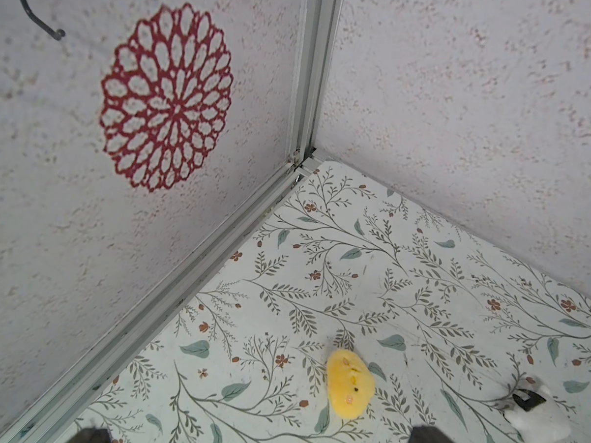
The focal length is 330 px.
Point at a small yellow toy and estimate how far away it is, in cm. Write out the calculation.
Position in the image: (350, 384)
Edge pixels: (327, 385), (374, 382)
Size in pixels = sqrt((374 - 327)**2 + (385 - 382)**2) = 47 px
Actual size ~ 4.7 cm
Depth = focal length * actual size / size in pixels = 330 * 4.7 / 47 = 33.0 cm
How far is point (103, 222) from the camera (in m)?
0.335
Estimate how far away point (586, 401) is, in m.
0.351
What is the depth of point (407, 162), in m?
0.503
